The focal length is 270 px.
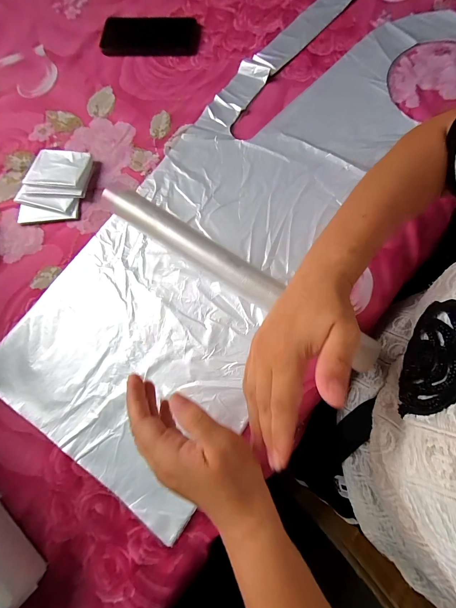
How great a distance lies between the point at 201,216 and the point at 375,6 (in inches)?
18.98

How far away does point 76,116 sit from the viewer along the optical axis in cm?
44.0

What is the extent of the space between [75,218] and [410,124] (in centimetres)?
49.6

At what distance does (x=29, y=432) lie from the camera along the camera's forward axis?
32.9 cm

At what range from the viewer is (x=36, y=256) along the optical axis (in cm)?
39.0

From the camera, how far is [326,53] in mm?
415

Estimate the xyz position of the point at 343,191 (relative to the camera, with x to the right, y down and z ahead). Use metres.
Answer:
(0.159, -0.154, 0.353)

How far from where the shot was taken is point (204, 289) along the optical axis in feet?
1.14

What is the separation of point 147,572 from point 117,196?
0.42 m

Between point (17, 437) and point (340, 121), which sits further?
point (340, 121)

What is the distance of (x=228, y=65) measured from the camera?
0.43 m

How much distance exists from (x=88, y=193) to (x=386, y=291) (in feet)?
1.41

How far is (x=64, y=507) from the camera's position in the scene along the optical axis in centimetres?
30.8

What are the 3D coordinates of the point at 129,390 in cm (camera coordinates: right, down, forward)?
(-7.8, 7.0, 23.2)

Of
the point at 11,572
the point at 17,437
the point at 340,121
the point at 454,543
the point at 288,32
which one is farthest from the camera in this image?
the point at 288,32

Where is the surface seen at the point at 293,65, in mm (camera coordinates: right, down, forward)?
(109, -387, 418)

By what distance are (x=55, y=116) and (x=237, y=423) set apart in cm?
53.2

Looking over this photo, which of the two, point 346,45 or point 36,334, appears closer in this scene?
point 36,334

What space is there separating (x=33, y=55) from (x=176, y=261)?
1.571 feet

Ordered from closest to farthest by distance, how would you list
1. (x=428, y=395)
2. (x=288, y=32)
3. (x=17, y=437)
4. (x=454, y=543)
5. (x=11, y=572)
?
(x=454, y=543)
(x=428, y=395)
(x=11, y=572)
(x=17, y=437)
(x=288, y=32)

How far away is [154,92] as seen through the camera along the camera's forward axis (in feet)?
1.43

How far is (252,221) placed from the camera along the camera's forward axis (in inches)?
14.22

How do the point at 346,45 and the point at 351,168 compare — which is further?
the point at 346,45
